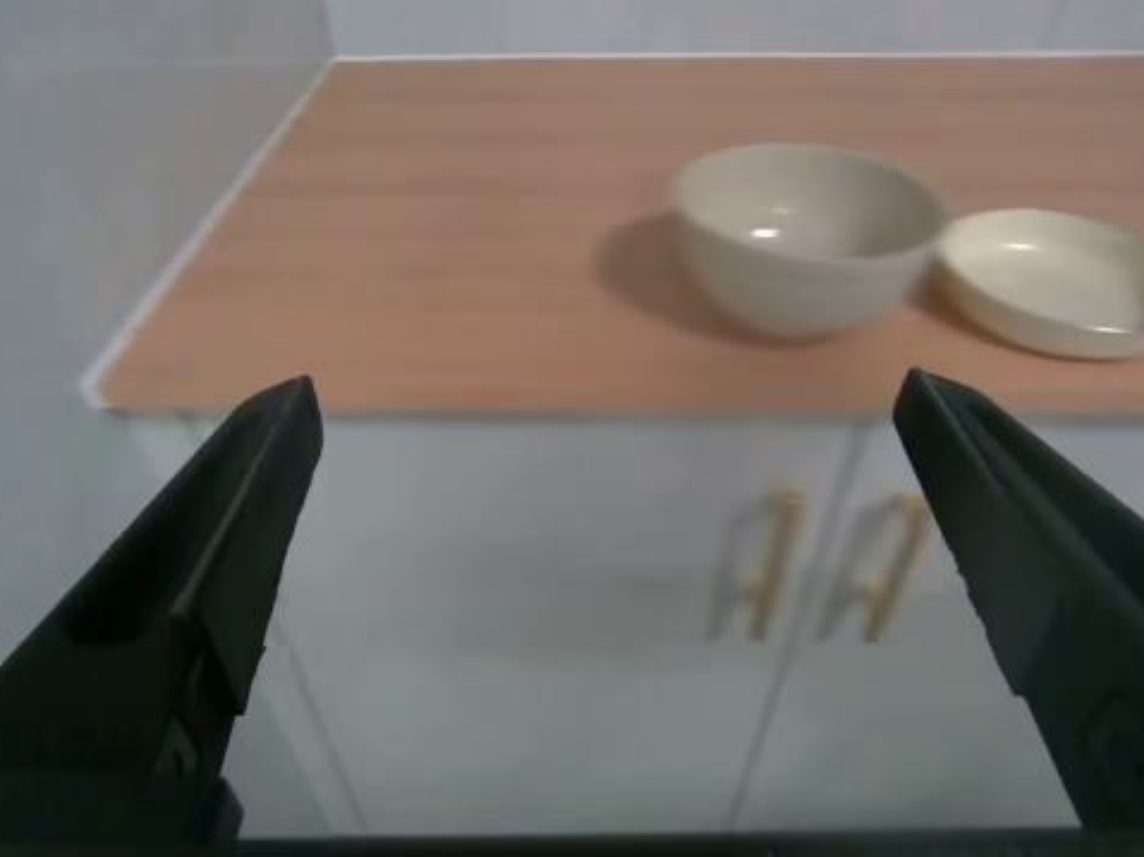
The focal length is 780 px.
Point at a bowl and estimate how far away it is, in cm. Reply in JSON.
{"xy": [802, 231], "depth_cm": 47.2}
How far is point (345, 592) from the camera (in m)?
0.53
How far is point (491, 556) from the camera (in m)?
0.50
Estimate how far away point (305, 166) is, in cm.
59.5
